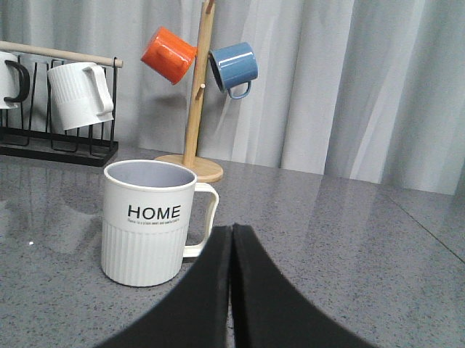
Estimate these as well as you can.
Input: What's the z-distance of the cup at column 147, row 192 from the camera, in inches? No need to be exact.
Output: Depth: 11 in.
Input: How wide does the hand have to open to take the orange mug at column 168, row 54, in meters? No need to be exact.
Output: 0.07 m
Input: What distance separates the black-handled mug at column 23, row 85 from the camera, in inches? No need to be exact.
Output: Its depth is about 23 in.
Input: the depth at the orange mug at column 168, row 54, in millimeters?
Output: Looks like 590 mm.
